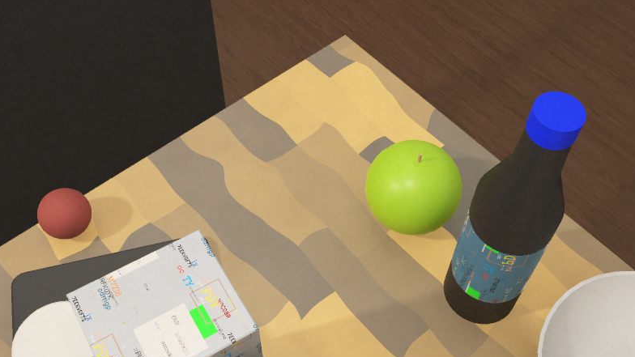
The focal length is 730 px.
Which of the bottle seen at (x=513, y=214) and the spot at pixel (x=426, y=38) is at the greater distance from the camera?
The spot at pixel (x=426, y=38)

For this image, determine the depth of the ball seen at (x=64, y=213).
Roughly 59.1 centimeters

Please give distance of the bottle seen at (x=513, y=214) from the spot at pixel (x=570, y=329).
Roughly 15.8 centimeters

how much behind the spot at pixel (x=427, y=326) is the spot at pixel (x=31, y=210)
Roughly 46.9 centimeters

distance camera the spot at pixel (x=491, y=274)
Roughly 51.5 centimeters

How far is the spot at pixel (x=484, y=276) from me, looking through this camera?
Roughly 52.1 centimeters

